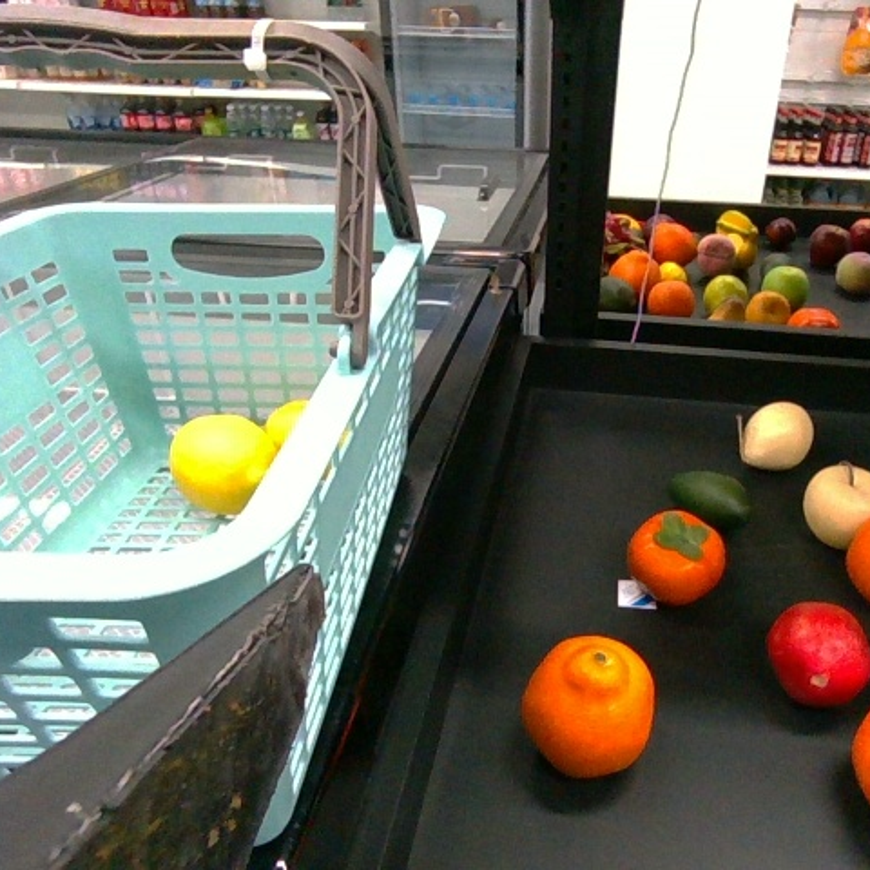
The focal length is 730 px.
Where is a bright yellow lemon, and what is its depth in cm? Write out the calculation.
Position in the image: (222, 463)
Edges: (192, 502), (241, 415)
Size in the image = sqrt((241 - 192)**2 + (502 - 415)**2) = 100 px
Actual size ~ 6.4 cm
Depth = focal length * actual size / size in the image = 730 * 6.4 / 100 = 46.7 cm
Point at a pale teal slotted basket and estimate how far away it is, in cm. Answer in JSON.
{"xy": [75, 388], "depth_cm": 48.3}
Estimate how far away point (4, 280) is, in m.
0.430
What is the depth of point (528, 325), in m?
1.017
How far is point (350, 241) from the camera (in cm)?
27.1
